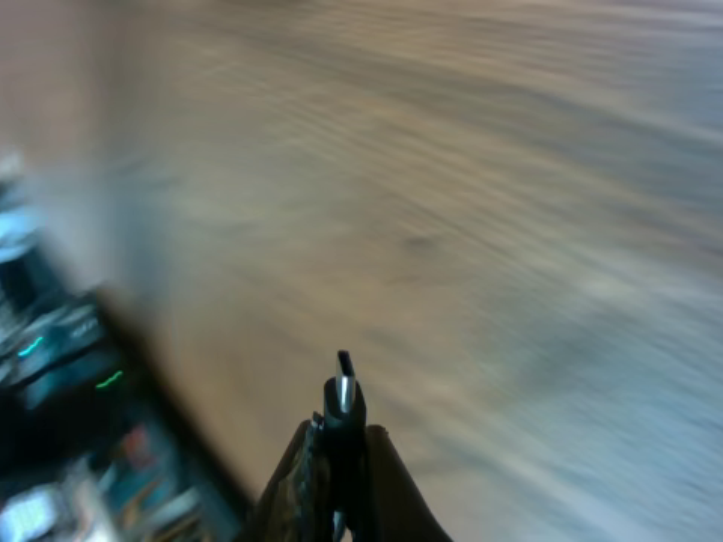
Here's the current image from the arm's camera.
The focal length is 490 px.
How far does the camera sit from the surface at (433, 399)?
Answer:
Roughly 168 millimeters.
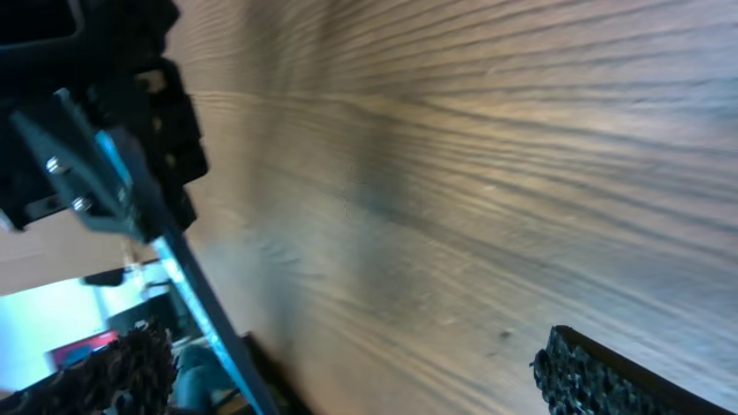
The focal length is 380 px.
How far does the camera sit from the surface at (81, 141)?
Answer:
Roughly 147 millimeters.
